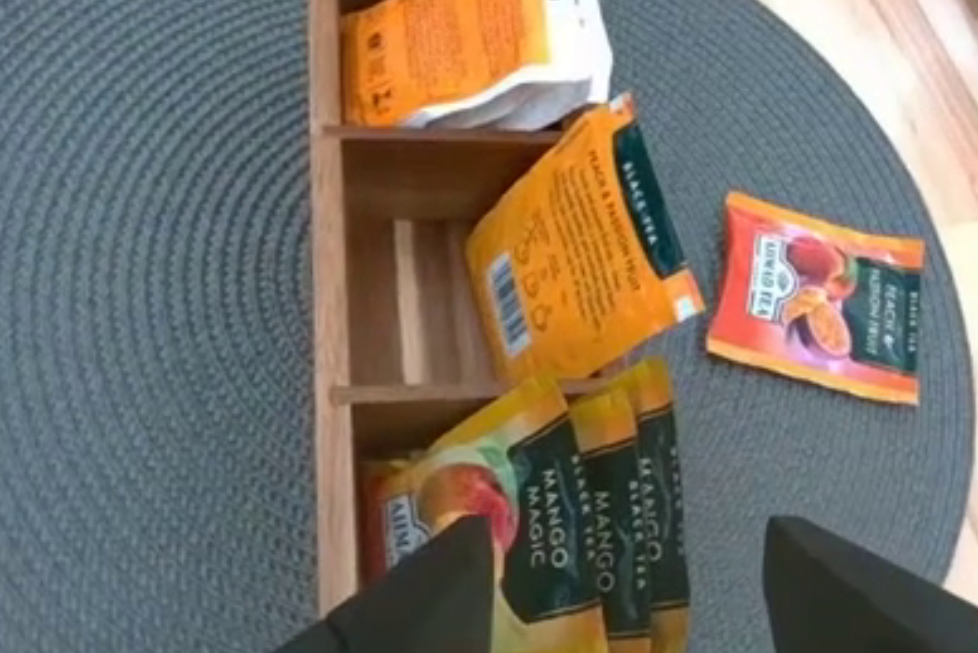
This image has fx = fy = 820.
> From the tips of the fingers, how far is it to the large orange sachet near <815, 318>, in centimeters?
Roughly 19.5 cm.
> I need to line up with the yellow tea sachet near <575, 258>. How far sideways, in centimeters?
Roughly 0.7 cm to the left for the yellow tea sachet near <575, 258>.
> Exercise: find the lateral displacement from the fingertips to the brown wooden compartment tray near <407, 182>. Report lengths in centimeters.
It comes to 5.7 cm to the left.
> Determine the vertical component, in the gripper camera image, of the yellow tea sachet near <575, 258>'s offset from the gripper's pointing line. Report lengths in centimeters.
Looks like 1.8 cm up.
> Distance the end effector must still advance to draw even with the yellow tea sachet near <575, 258>, in centimeters?
12.0 cm more.
